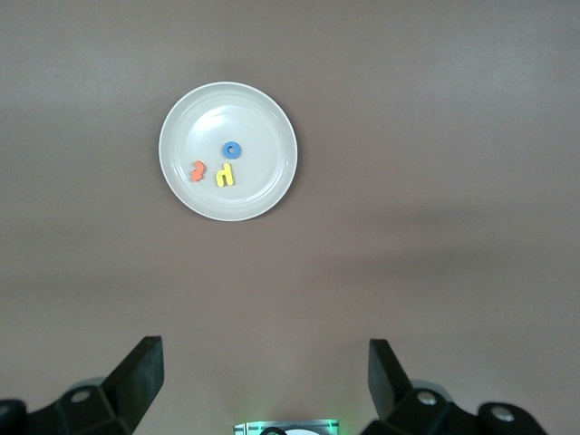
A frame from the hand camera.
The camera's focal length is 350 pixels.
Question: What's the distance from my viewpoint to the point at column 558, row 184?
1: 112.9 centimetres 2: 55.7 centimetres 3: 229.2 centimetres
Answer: 2

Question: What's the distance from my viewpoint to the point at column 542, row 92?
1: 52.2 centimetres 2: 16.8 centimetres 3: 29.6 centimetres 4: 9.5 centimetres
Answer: 1

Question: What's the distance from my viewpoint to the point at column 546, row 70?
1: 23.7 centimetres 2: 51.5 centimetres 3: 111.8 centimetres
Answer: 2

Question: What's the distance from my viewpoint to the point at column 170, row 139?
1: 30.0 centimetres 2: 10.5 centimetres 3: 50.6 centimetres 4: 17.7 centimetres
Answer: 3

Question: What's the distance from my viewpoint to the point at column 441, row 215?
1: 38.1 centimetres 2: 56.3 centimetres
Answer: 2

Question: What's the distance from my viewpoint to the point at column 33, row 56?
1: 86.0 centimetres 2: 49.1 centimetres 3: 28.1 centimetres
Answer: 2

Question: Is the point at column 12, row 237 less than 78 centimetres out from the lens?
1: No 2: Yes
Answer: 2

